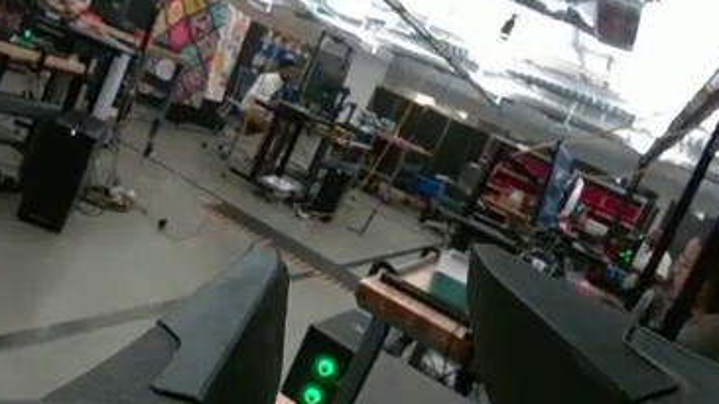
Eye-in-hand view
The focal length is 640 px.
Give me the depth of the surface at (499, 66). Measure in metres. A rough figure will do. Its depth is about 5.6 m.
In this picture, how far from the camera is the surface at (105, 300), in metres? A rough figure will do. It's 3.0 m away.
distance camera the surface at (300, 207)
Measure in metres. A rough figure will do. Somewhere near 6.2 m.
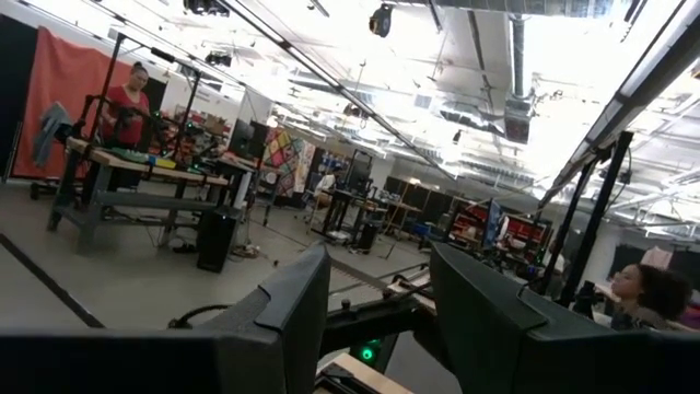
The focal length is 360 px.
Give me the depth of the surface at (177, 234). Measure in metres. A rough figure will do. Its depth is about 4.1 m.
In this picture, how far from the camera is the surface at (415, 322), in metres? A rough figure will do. It's 0.5 m away.
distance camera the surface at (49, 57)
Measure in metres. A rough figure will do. Somewhere near 3.8 m.
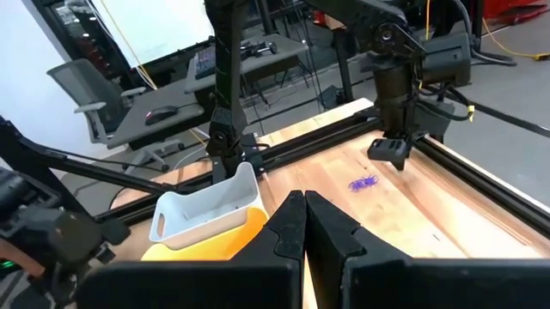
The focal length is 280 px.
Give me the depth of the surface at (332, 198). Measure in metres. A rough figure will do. Its depth is about 0.5 m.
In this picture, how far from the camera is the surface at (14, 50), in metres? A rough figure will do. It's 2.6 m away.
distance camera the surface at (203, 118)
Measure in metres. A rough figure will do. Somewhere near 1.0 m.
